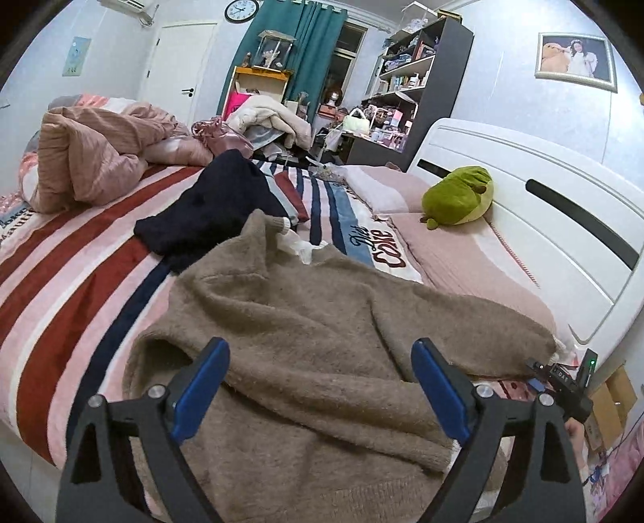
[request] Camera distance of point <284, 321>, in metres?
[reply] Depth: 0.27 metres.
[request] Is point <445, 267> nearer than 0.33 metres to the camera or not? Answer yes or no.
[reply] No.
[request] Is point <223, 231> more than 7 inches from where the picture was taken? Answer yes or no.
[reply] Yes.
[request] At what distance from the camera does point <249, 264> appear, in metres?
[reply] Roughly 0.31 metres.
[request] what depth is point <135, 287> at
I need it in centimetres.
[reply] 30 centimetres from the camera.
